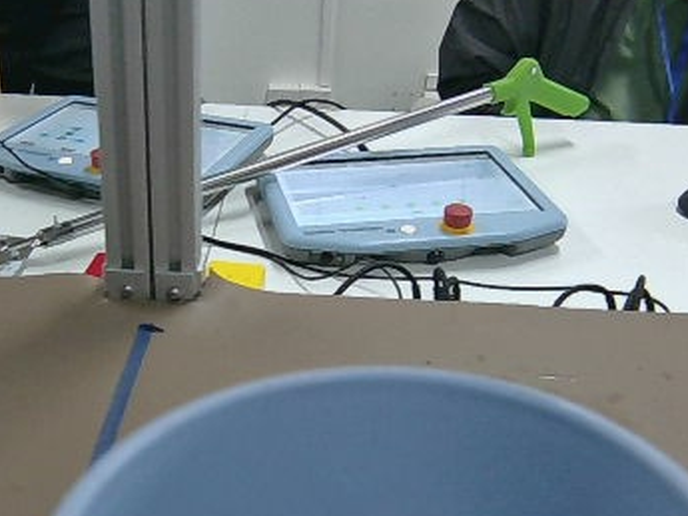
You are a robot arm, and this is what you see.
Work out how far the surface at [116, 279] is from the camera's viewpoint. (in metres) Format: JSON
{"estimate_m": 0.61}
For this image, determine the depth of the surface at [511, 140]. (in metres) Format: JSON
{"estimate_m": 1.21}
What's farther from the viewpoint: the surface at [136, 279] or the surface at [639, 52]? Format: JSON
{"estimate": "surface at [639, 52]"}
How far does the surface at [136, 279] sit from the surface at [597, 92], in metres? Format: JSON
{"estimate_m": 1.09}
